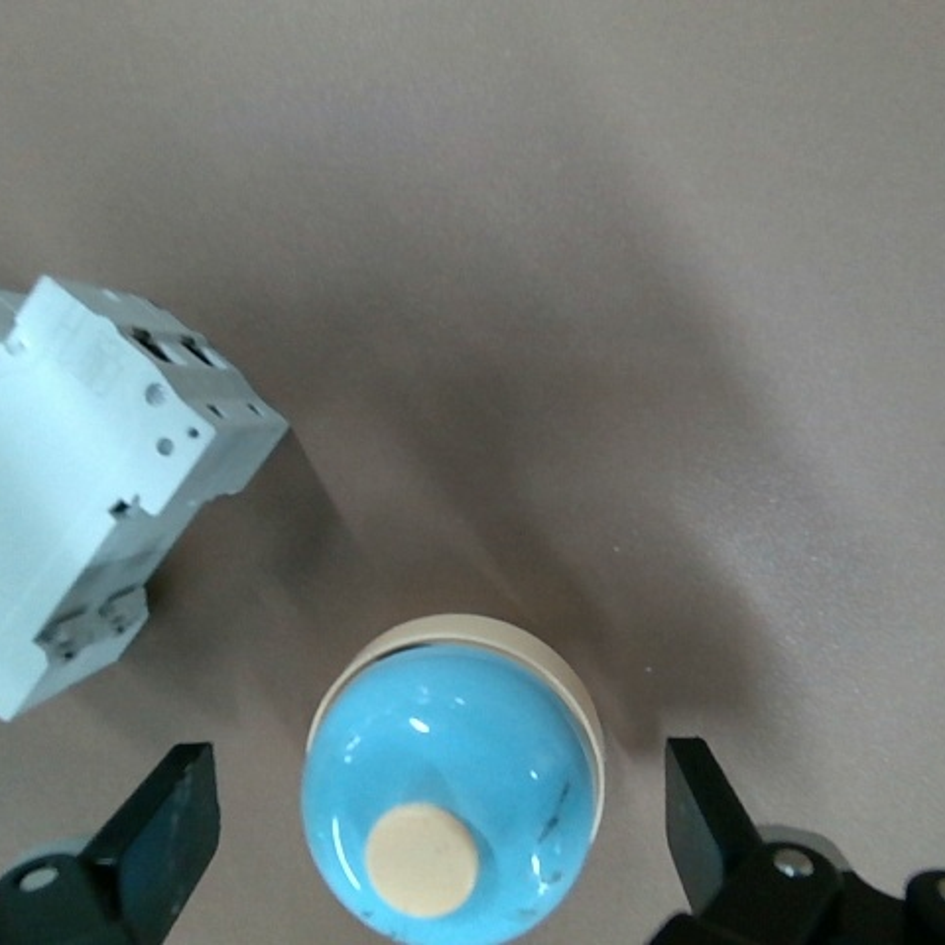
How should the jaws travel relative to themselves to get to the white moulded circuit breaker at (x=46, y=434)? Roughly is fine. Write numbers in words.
seven centimetres left, seven centimetres up, two centimetres back
